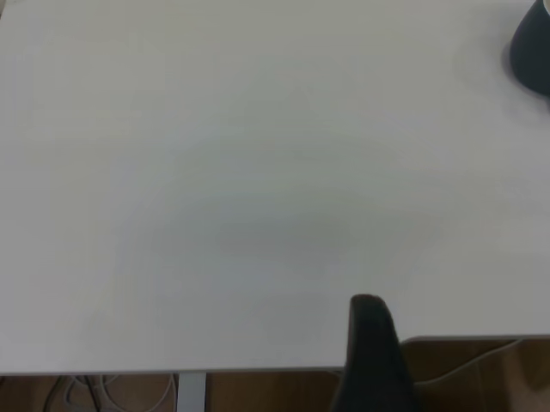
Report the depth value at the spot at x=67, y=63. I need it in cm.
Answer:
around 58.6 centimetres
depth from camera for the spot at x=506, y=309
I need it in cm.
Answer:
around 47.4 centimetres
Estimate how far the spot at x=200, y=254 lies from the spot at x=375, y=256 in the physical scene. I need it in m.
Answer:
around 0.165 metres
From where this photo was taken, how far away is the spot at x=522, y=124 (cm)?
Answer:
around 55.0 centimetres
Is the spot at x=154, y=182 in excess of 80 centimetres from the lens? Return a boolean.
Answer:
false
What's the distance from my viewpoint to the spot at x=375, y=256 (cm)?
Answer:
around 49.4 centimetres
